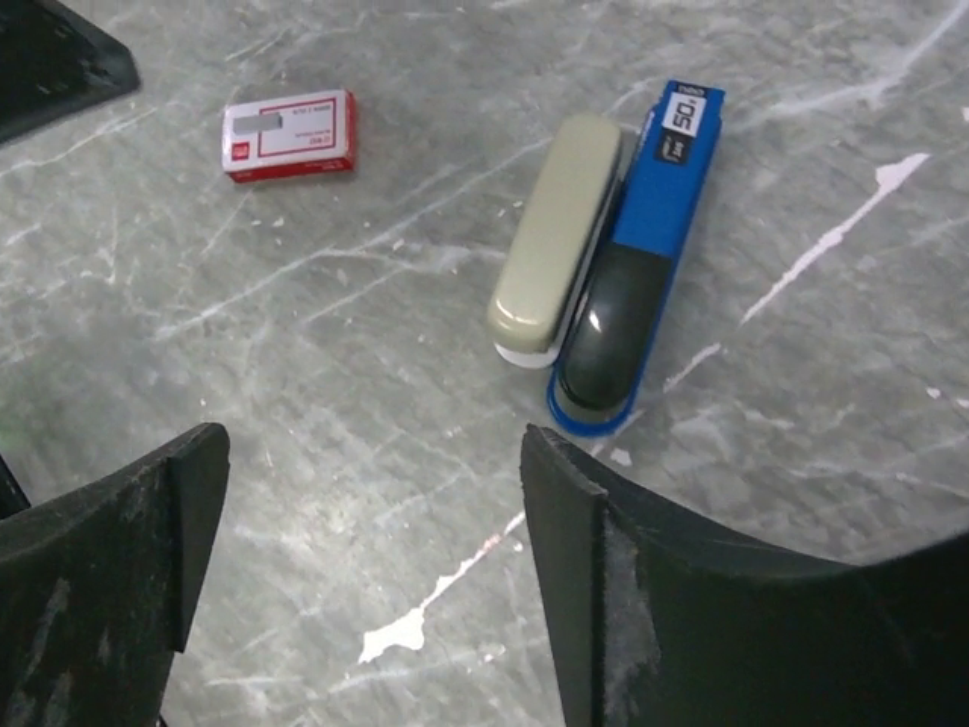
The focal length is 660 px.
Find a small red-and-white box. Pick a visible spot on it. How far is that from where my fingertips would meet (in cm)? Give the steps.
Where the fingertips would meet: pixel (372, 443), depth ≈ 14.9 cm
Small red-and-white box: pixel (285, 135), depth ≈ 33.4 cm
Ahead = object depth − fingertip depth = 33.4 − 14.9 = 18.5 cm
Right of the fingertips ≈ -5.2 cm
Down from the fingertips ≈ -13.3 cm
Total distance = √(ahead² + right² + down²) = √(18.5² + (-5.2)² + (-13.3)²) = 23.4 cm
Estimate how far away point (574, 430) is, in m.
0.29
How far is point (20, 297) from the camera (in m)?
0.39
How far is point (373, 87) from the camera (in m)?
0.34
